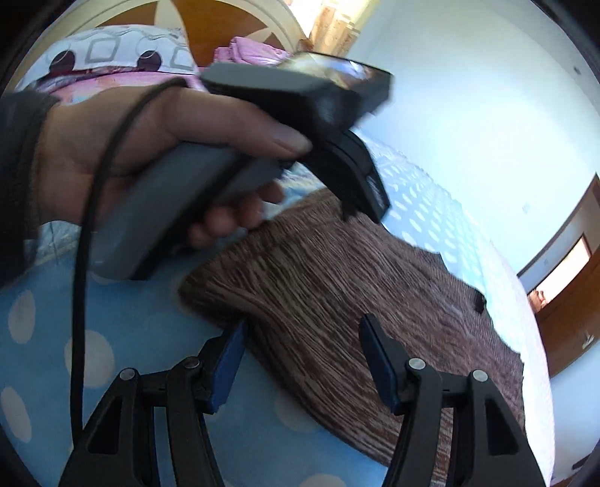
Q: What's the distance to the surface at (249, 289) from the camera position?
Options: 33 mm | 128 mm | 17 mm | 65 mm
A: 128 mm
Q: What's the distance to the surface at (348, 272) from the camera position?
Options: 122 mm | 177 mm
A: 177 mm
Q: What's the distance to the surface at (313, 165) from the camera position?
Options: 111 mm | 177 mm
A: 111 mm
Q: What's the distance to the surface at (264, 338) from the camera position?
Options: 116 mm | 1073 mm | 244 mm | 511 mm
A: 116 mm
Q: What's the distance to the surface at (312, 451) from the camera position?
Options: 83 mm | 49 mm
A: 83 mm
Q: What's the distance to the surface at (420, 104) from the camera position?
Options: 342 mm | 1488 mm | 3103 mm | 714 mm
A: 1488 mm
